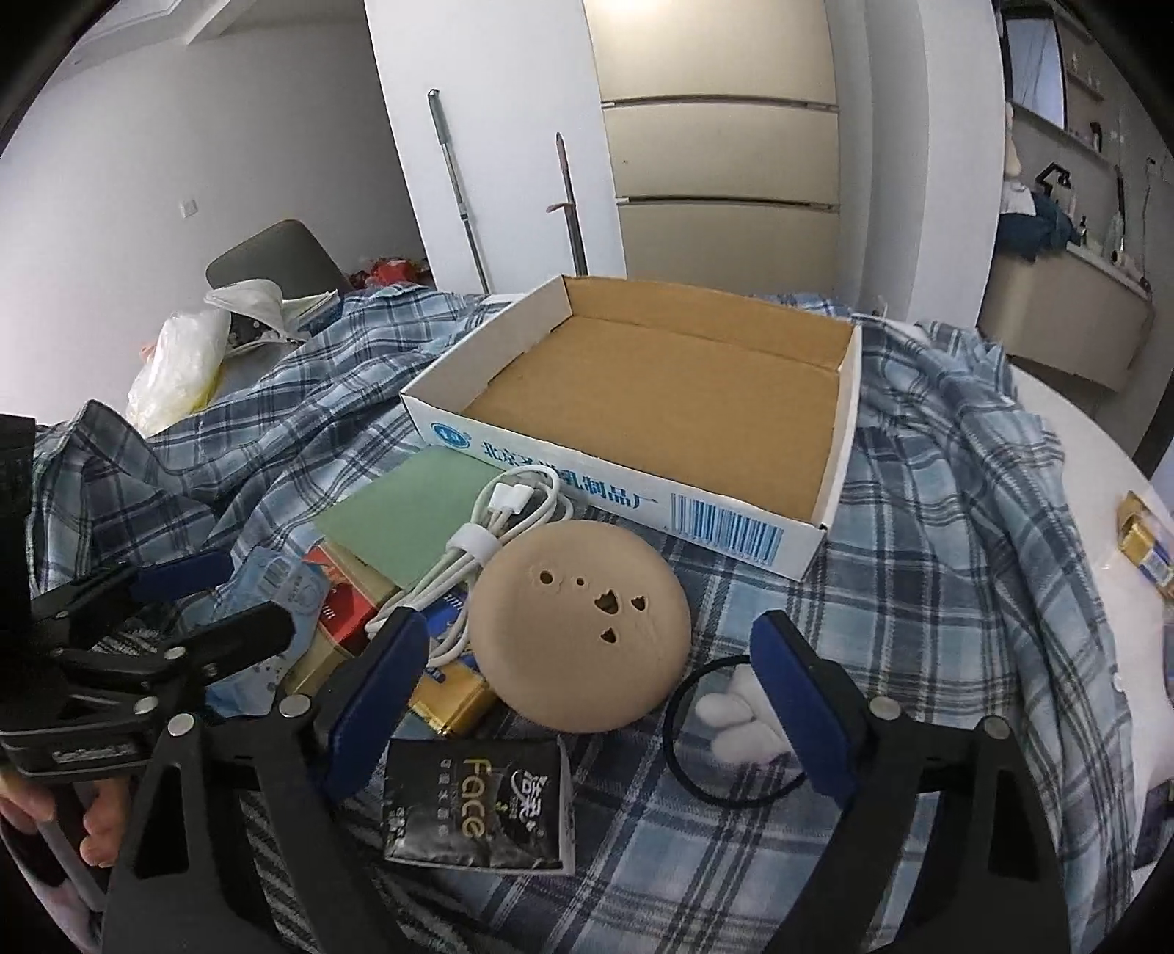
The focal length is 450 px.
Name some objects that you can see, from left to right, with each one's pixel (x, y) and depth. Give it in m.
1. light blue plastic packet: [301, 588]; 0.161 m
2. red small box: [345, 613]; 0.171 m
3. white cardboard box: [436, 401]; 0.276 m
4. yellow small box: [453, 706]; 0.147 m
5. white charging cable: [488, 529]; 0.184 m
6. black tissue pack: [500, 806]; 0.116 m
7. beige round silicone pad: [577, 626]; 0.154 m
8. white cotton ball: [719, 710]; 0.124 m
9. white cotton ball: [744, 683]; 0.143 m
10. white cotton ball: [754, 742]; 0.117 m

